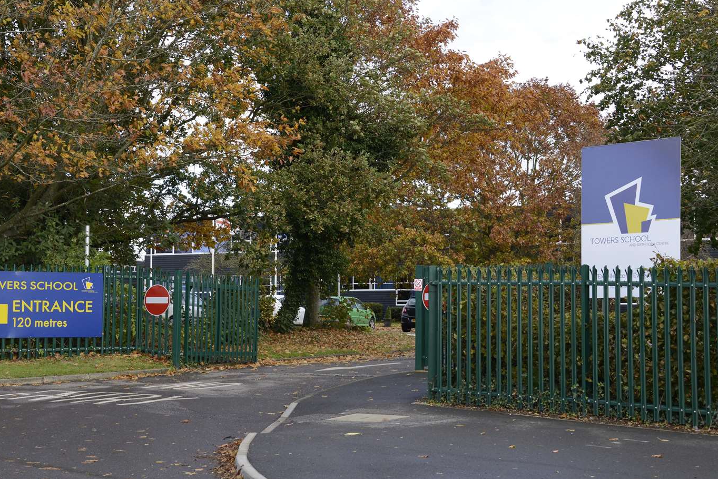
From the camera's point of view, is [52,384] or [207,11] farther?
[207,11]

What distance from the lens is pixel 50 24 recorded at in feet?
68.3

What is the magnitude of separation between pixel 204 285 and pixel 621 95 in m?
12.9

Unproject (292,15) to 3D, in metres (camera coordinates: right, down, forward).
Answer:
(-2.18, -7.31, 27.32)

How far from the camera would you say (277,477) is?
742 cm

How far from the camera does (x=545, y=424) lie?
10102 millimetres

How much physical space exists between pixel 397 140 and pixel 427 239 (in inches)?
293

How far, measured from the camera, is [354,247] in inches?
1335

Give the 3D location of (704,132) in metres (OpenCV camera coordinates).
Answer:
(7.42, -2.31, 18.29)

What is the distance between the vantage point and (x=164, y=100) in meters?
21.2

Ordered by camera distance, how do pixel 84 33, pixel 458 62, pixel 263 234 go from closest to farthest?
pixel 84 33
pixel 263 234
pixel 458 62

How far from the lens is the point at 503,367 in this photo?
454 inches

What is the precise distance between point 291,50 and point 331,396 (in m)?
15.4

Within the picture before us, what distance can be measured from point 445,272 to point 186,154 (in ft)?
34.5

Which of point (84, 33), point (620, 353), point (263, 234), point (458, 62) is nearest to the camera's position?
point (620, 353)

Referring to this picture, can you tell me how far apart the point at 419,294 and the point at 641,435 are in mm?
6116

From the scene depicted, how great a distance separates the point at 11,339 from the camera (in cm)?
1898

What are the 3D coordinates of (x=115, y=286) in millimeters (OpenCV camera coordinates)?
(-5791, 1115, 19848)

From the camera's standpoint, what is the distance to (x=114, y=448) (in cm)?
920

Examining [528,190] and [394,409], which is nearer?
[394,409]

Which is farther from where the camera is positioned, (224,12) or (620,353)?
(224,12)

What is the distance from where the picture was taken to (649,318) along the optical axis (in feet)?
33.0

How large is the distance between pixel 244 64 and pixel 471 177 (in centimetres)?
1466
